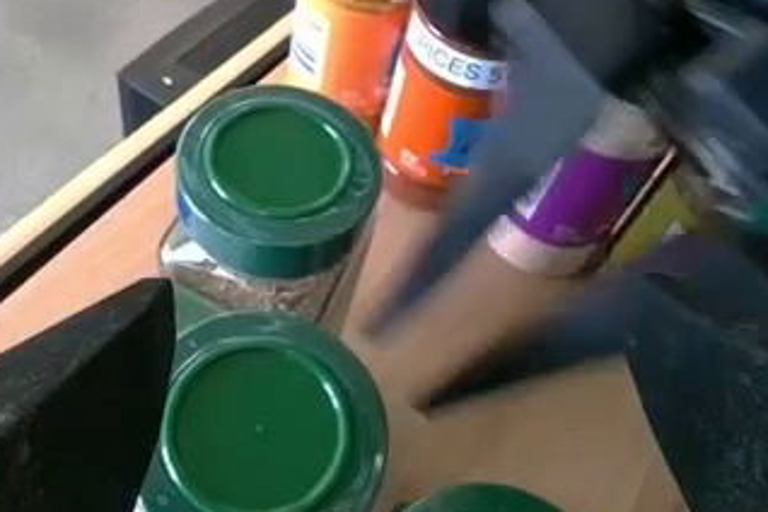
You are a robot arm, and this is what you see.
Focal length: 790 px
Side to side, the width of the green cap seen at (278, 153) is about 4.2 cm.
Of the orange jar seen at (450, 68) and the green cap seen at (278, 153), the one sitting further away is the orange jar.
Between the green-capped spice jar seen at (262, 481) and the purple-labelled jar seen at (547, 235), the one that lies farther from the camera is the purple-labelled jar.
